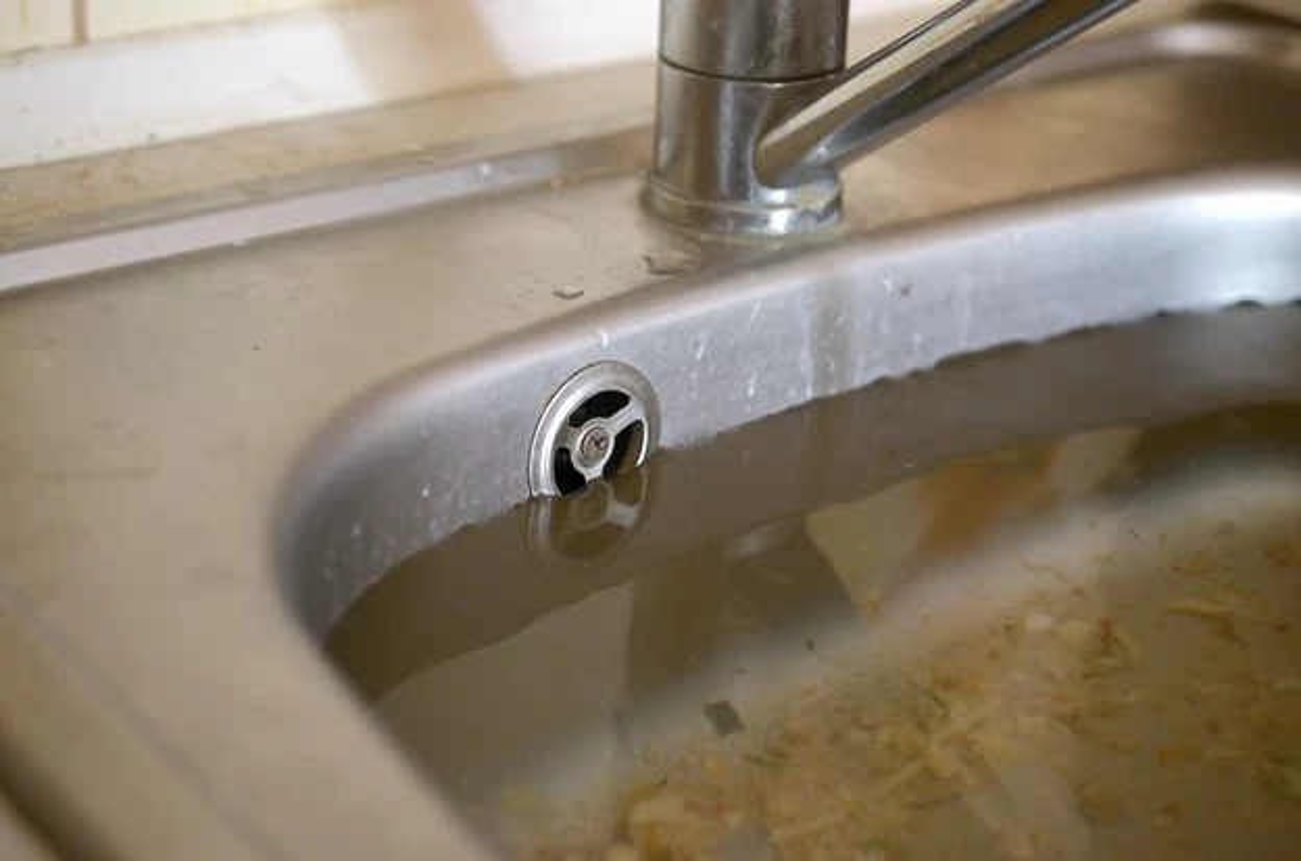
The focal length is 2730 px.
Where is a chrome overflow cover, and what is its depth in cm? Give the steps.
Pixel: (593, 430)
Edges: (530, 493), (645, 378)
Apparent span = √((645 - 530)² + (493 - 378)²) = 163 px
Physical span ≈ 3.5 cm
Distance from the camera = focal length × physical span / apparent span = 2730 × 3.5 / 163 = 58.6 cm
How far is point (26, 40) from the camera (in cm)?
60.1
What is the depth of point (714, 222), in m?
0.625
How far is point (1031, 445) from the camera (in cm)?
63.6
